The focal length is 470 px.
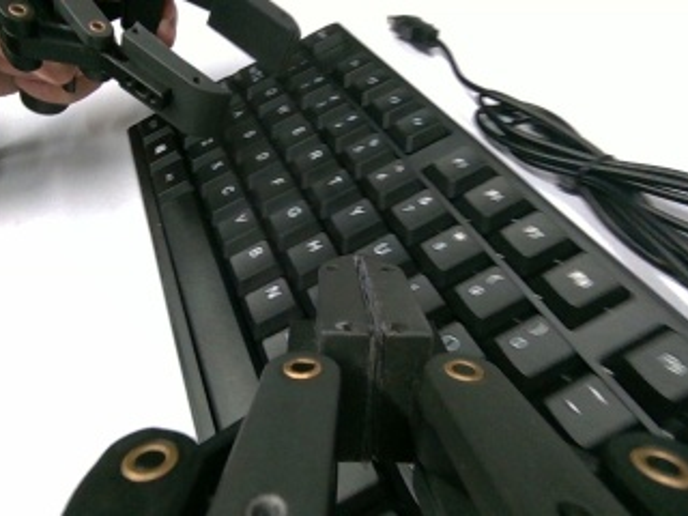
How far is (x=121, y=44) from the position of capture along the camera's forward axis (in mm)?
162

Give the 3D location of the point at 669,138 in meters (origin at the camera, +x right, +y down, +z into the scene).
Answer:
(0.121, -0.045, 0.183)

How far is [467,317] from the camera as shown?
5.30 inches

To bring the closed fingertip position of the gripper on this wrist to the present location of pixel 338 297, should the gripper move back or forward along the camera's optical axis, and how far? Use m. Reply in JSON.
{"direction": "back", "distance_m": 0.028}

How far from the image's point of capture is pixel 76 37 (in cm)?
15.9

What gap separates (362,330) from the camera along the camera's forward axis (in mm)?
74

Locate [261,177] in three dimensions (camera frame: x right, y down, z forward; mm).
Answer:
(-34, -33, 188)

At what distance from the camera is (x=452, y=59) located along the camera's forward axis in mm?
225

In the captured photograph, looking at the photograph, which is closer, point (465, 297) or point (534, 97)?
point (465, 297)

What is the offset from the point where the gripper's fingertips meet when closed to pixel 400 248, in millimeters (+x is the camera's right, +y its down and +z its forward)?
(17, -10, 37)

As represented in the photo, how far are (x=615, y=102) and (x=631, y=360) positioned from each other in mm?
131

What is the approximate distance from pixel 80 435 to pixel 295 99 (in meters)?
0.165

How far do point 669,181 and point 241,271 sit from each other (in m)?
0.142

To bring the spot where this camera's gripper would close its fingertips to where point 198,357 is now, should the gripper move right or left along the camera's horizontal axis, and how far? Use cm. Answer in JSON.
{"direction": "left", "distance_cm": 4.8}

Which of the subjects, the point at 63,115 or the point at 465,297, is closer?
the point at 465,297

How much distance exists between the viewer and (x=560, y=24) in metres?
0.241

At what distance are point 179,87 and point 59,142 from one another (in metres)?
0.156

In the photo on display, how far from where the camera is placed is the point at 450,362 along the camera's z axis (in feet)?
0.232

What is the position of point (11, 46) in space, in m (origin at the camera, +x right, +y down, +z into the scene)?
(-0.119, -0.076, 0.157)

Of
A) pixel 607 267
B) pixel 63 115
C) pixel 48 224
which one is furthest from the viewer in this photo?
pixel 63 115

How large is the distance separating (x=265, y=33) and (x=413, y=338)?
18.7cm

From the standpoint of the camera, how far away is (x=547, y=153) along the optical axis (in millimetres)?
178

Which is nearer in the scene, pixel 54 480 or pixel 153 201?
pixel 54 480

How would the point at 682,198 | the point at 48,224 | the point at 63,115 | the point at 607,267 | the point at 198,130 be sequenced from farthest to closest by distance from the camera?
1. the point at 63,115
2. the point at 48,224
3. the point at 198,130
4. the point at 682,198
5. the point at 607,267

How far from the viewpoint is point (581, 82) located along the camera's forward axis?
0.695 feet

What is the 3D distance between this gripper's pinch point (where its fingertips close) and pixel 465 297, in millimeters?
41

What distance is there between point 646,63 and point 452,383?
212 millimetres
